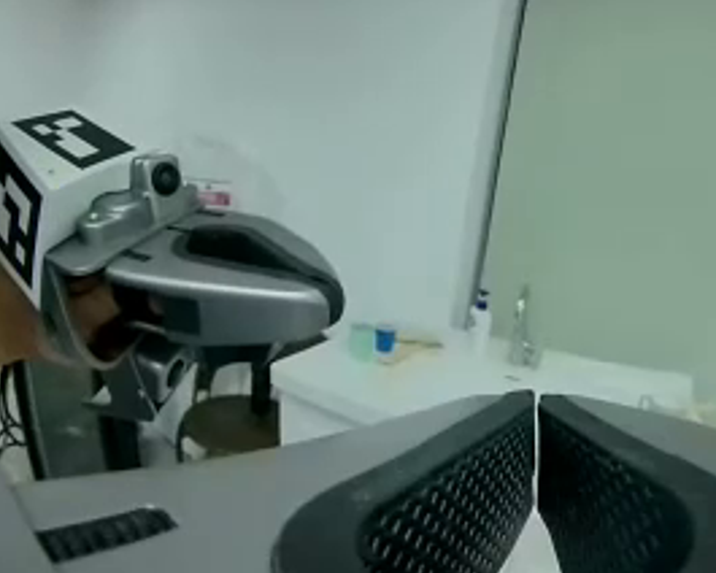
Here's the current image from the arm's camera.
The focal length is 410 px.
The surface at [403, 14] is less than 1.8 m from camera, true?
yes

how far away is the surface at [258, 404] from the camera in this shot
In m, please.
1.549

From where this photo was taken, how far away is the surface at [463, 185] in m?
1.157

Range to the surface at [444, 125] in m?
1.165

